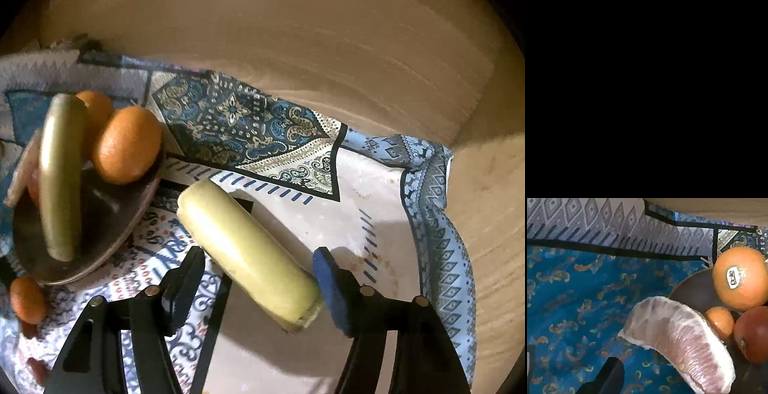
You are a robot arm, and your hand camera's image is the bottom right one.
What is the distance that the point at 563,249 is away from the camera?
0.174m

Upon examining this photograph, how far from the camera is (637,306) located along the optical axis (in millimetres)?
196

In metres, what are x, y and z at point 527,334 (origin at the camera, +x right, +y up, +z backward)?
(-0.124, -0.037, -0.200)

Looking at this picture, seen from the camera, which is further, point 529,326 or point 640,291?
point 640,291

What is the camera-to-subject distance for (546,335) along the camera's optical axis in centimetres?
20.6

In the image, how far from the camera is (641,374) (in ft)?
0.604

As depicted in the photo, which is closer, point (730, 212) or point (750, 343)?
point (750, 343)

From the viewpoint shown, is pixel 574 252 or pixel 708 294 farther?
pixel 708 294

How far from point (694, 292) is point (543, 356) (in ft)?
0.560

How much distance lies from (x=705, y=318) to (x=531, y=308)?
0.160 meters

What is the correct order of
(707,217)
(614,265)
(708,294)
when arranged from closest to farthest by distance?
(614,265) < (708,294) < (707,217)

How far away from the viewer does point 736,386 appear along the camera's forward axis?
15.6 cm

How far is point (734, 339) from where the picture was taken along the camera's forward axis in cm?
17.8

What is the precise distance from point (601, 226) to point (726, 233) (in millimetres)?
188

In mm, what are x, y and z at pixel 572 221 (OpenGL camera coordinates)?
(-61, 58, -164)

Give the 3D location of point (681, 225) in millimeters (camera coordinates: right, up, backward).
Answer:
(42, 93, -281)

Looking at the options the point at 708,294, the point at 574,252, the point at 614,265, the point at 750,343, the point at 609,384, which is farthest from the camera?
the point at 708,294

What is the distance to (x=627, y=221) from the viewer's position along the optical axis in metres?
0.207

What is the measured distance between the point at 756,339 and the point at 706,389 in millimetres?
58

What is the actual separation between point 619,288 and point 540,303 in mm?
81

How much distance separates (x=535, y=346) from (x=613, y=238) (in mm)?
131

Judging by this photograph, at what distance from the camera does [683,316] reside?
0.167 meters

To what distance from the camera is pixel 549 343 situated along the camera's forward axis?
0.204 metres
